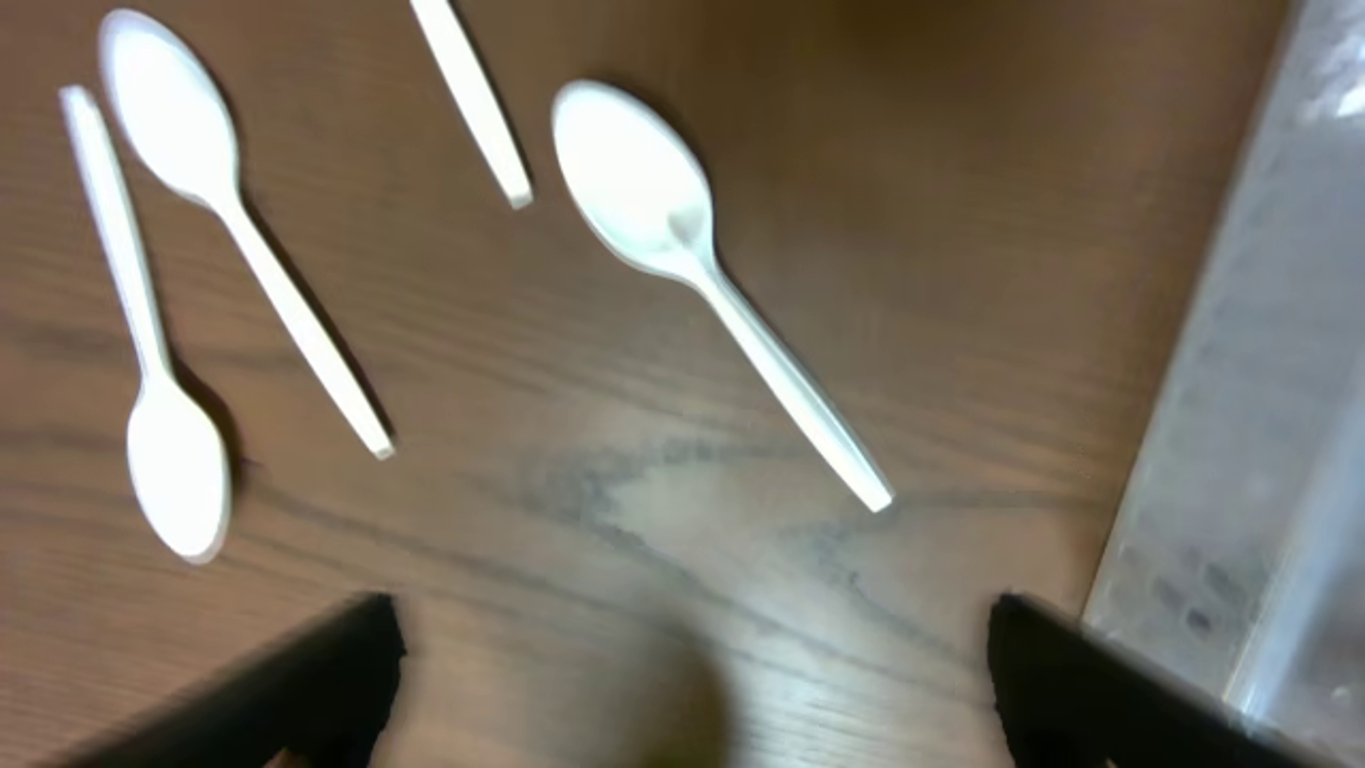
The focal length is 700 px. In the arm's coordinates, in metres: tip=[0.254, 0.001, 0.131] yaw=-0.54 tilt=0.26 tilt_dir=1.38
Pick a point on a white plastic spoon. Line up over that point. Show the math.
White plastic spoon: pixel (158, 84)
Going straight down, the gripper lands at: (724, 396)
Offset right in the image ≈ -0.194 m
Offset up in the image ≈ 0.103 m
Image right, in the arm's axes = (cos(yaw), sin(yaw)) = (cos(-0.54), sin(-0.54)) = (0.858, -0.514)
Image up, in the arm's axes = (-sin(yaw), cos(yaw)) = (0.514, 0.858)
Move = offset right × image right + offset up × image up = -0.194 × (0.858, -0.514) + 0.103 × (0.514, 0.858) = (-0.114, 0.188) m
New position = tip + move = (0.254, 0.001) + (-0.114, 0.188) = (0.140, 0.189) m
Length of the move = √((-0.114)² + 0.188²) = 0.220 m
Lined up before the move (within 0.02 m)? 0.220 ≥ 0.02, so no
